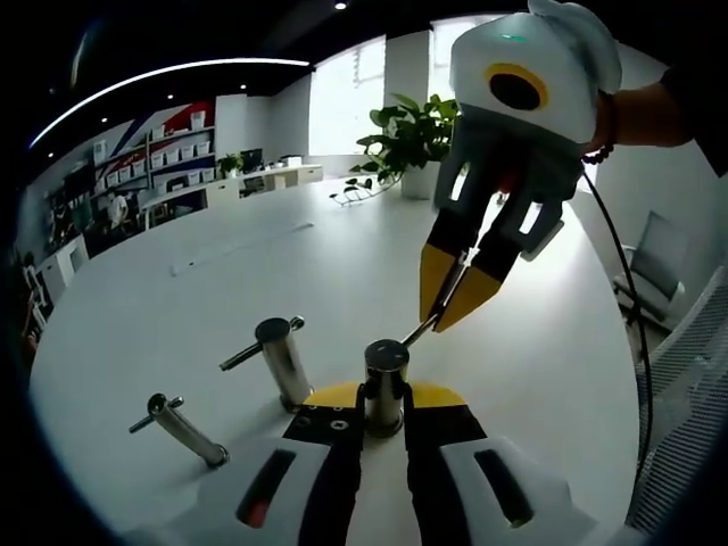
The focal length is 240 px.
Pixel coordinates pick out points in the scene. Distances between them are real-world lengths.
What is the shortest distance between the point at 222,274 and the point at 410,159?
1.884ft

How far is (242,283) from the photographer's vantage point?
0.273m

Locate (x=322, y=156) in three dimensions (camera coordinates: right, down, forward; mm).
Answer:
(-936, -2024, 3605)

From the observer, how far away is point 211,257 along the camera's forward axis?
341 mm

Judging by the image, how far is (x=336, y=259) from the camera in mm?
336

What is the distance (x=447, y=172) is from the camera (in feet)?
0.420

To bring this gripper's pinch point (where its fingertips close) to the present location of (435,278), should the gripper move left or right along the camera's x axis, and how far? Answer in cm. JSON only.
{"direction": "right", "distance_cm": 2.9}

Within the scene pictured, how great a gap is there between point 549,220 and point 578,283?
12.21 inches

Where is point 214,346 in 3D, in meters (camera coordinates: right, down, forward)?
(-0.150, 0.064, 0.177)

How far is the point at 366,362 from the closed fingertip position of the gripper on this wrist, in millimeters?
27

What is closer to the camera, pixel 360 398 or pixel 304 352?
pixel 360 398

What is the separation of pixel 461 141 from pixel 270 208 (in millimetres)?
645

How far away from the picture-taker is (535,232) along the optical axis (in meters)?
0.105

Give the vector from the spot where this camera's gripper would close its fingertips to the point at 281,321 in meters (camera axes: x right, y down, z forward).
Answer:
(-0.054, -0.035, 0.001)

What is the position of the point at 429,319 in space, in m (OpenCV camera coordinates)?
(0.030, 0.025, 0.138)

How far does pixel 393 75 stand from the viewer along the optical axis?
2170mm

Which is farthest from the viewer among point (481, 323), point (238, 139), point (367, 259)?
point (238, 139)

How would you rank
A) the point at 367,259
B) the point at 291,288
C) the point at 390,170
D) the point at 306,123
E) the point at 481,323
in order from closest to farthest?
1. the point at 481,323
2. the point at 291,288
3. the point at 367,259
4. the point at 390,170
5. the point at 306,123

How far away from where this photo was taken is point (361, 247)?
381 millimetres

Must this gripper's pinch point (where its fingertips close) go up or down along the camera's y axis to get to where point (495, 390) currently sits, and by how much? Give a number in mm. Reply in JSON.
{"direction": "down", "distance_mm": 27}

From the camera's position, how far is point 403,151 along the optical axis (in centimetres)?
64.2

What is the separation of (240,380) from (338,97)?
409.1cm

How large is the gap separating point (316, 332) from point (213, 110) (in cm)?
577.4

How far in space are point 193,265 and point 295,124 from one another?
15.684 feet

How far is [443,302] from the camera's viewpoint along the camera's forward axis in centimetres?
13.5

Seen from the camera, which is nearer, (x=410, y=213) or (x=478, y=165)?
(x=478, y=165)
